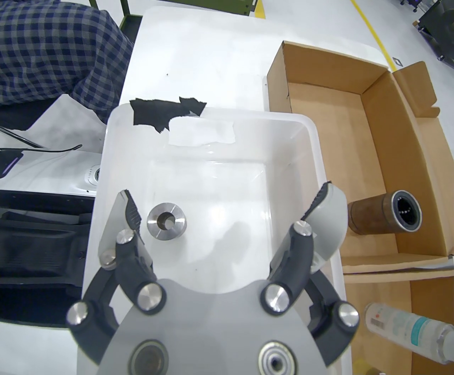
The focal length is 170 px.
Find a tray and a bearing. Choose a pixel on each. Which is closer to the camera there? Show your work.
Tray: pixel (212, 117), depth ≈ 16.3 cm
Bearing: pixel (385, 213), depth ≈ 19.1 cm
Comparison: 16.3 < 19.1
Answer: tray
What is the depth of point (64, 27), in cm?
26.0
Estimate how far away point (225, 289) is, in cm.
20.5
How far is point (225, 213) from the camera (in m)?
0.23
